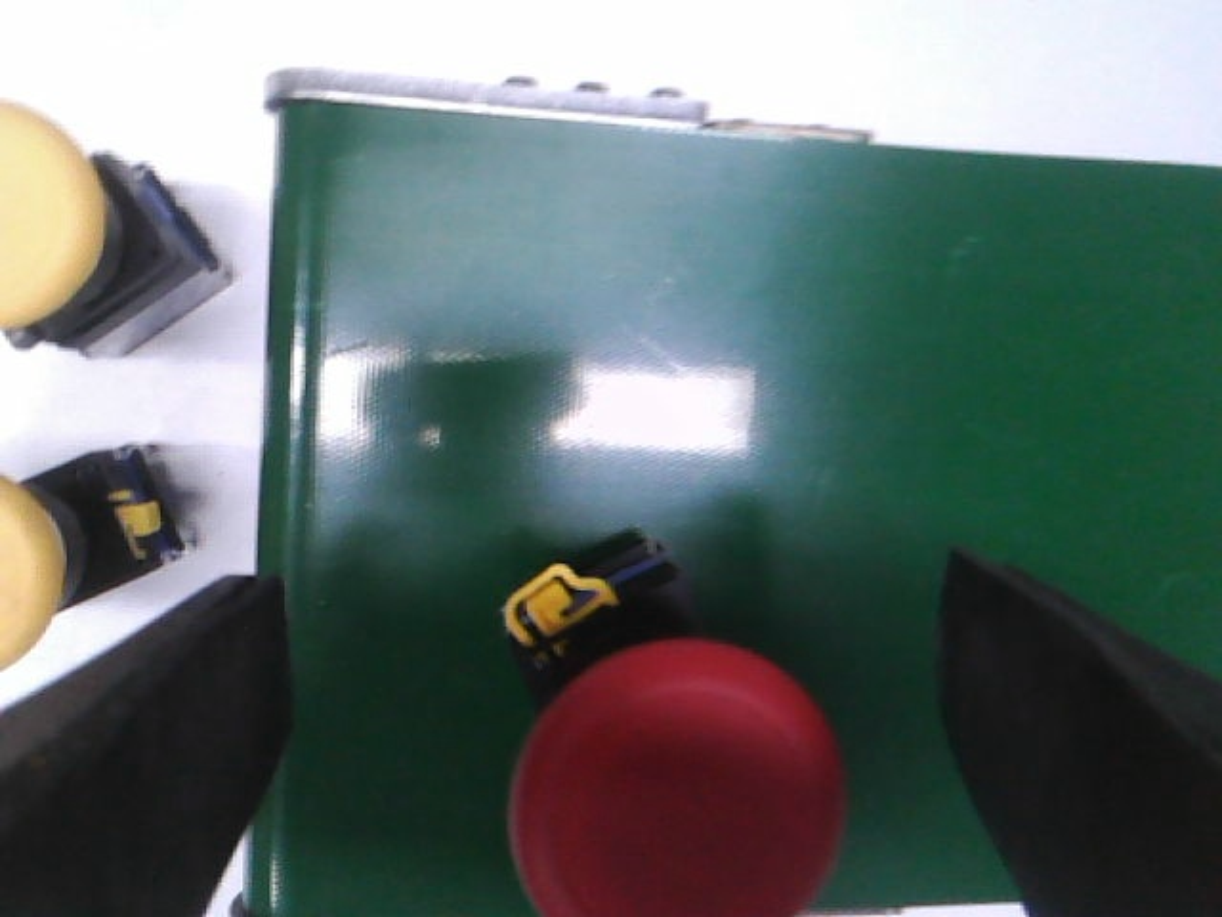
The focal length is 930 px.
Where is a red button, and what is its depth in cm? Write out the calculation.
Position in the image: (680, 774)
Edges: (516, 777), (842, 777)
Size in pixels = 842 - 516 = 326 px
Real size ≈ 4.4 cm
Distance from the camera = focal length × real size / size in pixels = 930 × 4.4 / 326 = 12.6 cm
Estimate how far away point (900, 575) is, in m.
0.186
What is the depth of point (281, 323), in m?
0.174
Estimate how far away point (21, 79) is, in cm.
22.9
